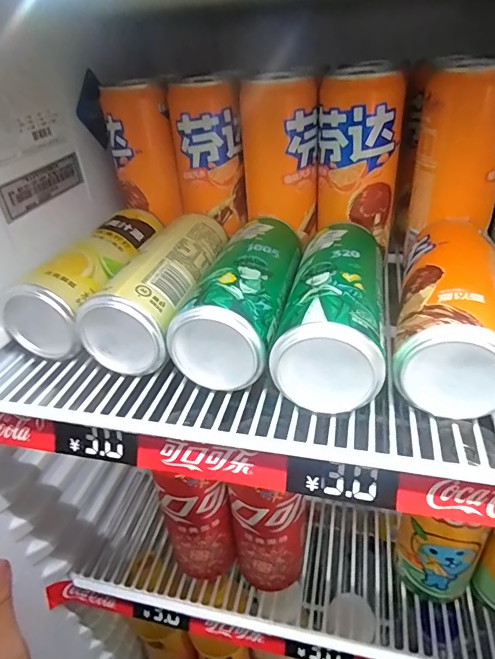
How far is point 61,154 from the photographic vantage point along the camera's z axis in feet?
1.114

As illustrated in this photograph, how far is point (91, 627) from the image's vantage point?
1.355 ft

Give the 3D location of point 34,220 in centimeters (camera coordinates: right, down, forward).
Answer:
(-15.6, -8.0, 31.4)

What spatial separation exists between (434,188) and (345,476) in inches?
8.31

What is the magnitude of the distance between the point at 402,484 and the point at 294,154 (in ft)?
0.753

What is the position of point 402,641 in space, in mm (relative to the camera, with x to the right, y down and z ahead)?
(117, 235, 322)

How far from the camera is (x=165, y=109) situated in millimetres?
331

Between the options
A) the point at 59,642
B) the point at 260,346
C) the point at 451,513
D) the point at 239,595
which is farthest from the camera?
the point at 59,642

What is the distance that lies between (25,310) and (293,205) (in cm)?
20.2

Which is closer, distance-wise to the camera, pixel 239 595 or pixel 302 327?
pixel 302 327

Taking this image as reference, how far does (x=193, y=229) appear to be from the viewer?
31.8 centimetres

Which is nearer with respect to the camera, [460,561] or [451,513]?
[451,513]

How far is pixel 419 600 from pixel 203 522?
18.8cm

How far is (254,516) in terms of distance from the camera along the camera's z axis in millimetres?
295

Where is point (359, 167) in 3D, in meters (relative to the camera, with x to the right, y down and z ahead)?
(0.078, -0.112, 0.296)

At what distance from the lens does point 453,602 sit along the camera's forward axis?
1.116 feet

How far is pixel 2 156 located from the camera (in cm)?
28.6

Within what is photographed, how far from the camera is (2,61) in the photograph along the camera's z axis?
0.895ft

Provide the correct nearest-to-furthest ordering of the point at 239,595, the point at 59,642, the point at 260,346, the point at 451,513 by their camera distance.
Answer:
the point at 451,513
the point at 260,346
the point at 239,595
the point at 59,642

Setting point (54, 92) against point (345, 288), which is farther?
point (54, 92)

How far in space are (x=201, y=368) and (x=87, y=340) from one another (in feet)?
0.237

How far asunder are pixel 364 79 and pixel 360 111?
0.063ft

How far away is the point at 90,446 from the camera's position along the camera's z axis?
0.749 feet
